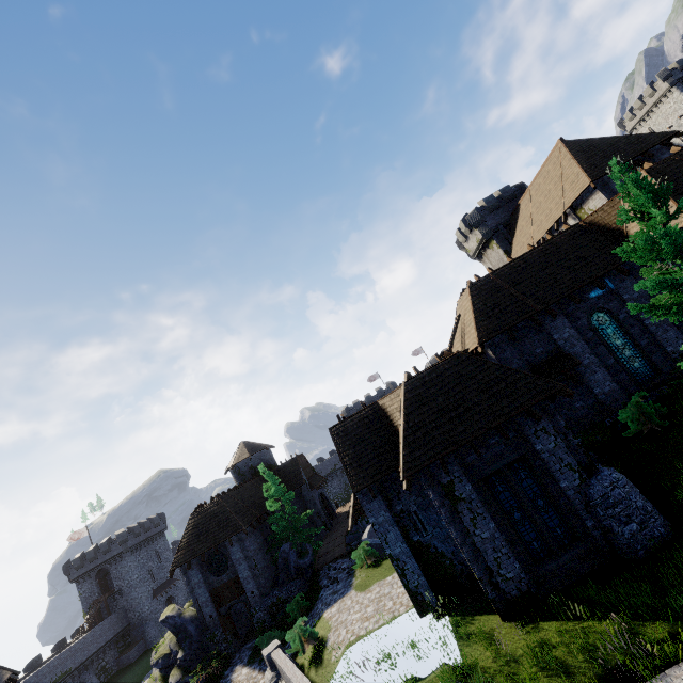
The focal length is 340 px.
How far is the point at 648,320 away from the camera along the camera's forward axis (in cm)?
1617

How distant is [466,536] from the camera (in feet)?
42.1

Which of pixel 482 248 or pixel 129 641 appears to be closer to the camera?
pixel 482 248

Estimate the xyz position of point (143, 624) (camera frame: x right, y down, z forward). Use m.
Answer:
(-30.49, 43.64, 52.59)

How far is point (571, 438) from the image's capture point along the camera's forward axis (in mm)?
13062

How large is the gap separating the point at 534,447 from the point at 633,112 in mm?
83934

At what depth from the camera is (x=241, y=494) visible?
110 ft

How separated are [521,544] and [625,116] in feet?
286

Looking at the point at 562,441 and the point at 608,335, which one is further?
the point at 608,335

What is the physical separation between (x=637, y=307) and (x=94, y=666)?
234 ft

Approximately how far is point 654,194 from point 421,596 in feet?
57.3

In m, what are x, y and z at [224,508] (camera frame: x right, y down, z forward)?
(-10.15, 14.50, 29.66)

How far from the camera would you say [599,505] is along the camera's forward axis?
12188 mm

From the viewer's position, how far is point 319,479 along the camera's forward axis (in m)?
43.5

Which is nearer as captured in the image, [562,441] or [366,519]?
[562,441]

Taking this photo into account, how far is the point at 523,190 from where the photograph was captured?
130 ft

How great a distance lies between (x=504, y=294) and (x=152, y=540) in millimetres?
71111

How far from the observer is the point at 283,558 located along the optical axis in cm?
2775

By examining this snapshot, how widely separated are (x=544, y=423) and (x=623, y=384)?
6187 mm

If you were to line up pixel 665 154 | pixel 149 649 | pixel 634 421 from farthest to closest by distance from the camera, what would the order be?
pixel 149 649
pixel 665 154
pixel 634 421

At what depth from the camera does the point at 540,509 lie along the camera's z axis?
1283 cm

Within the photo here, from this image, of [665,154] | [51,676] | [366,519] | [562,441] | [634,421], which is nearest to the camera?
[562,441]

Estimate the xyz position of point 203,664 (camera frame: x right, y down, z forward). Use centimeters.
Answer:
(-1033, 2414, 2553)
